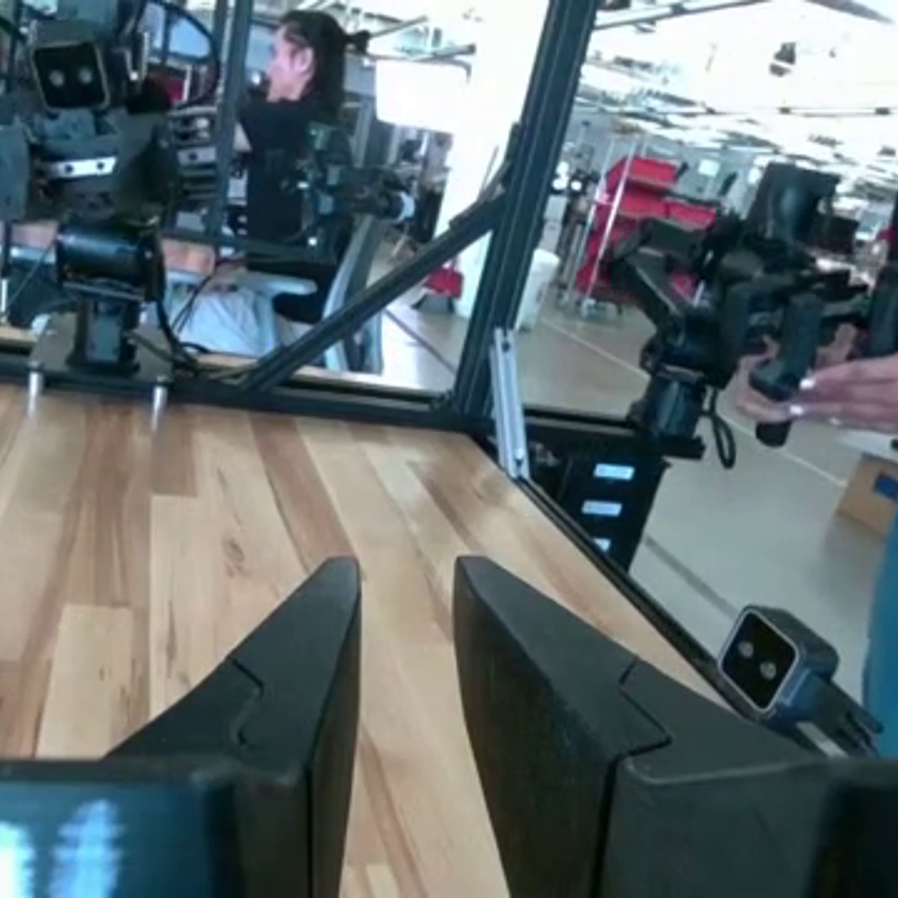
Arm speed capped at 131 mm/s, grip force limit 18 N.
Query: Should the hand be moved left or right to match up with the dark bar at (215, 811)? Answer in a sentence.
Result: That's left.
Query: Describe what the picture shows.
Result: A wrist camera view of two dark gripper jaws over a wood-plank tabletop, with robot arms, a dark metal frame and people in a busy workshop behind it.
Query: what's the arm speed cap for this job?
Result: The arm speed is capped at 131 mm/s.
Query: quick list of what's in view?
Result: Gripper jaws, wooden tabletop, robot arms, cameras, metal frame, people, red bins
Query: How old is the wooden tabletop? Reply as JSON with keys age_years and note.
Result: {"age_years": null, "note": "can't tell age from a photo"}
